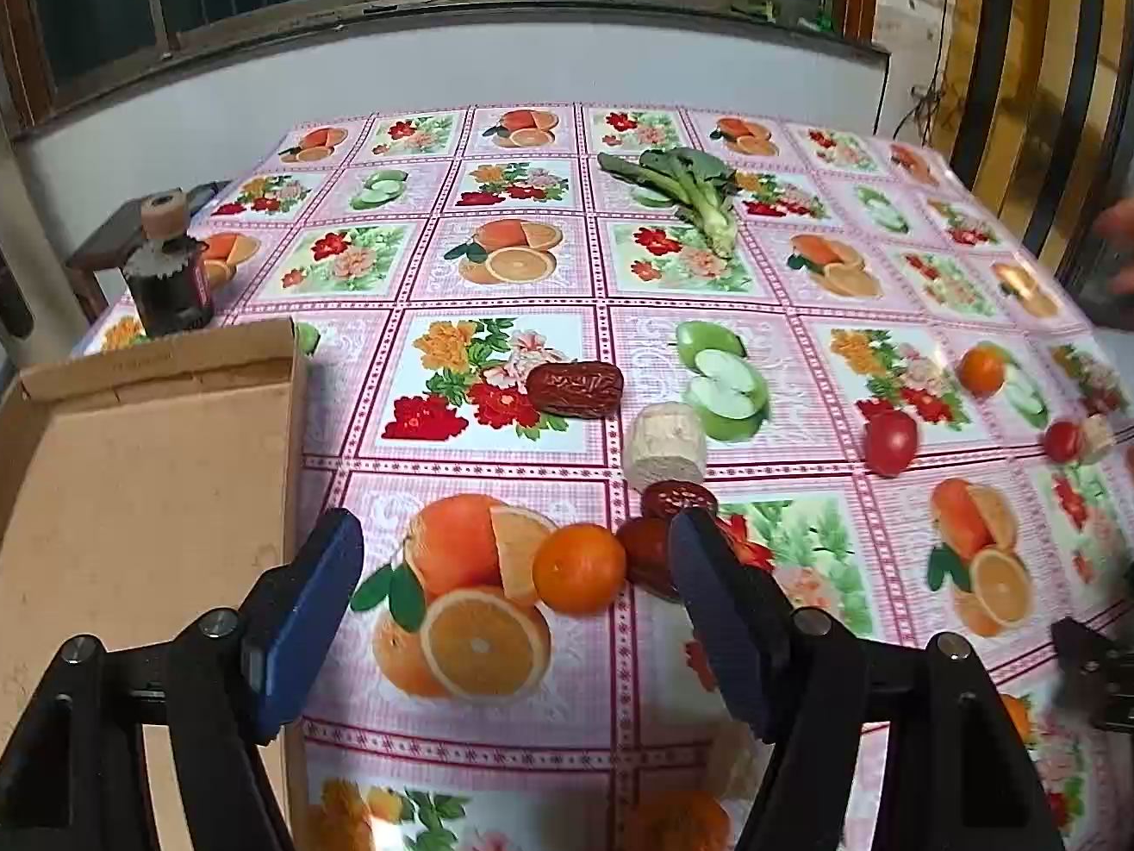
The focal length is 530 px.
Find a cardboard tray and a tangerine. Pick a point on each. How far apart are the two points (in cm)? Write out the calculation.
Cardboard tray: at (127, 497), depth: about 21.1 cm
Tangerine: at (582, 564), depth: about 17.0 cm
Gap in the image plane: about 21.8 cm
Depth gap = 21.1 - 17.0 = 4.1 cm
Total distance = sqrt(gap in the image plane^2 + depth gap^2) = sqrt(21.8^2 + 4.1^2) = 22.2 cm
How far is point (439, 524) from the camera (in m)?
0.214
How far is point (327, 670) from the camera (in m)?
0.166
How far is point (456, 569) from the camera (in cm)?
19.9
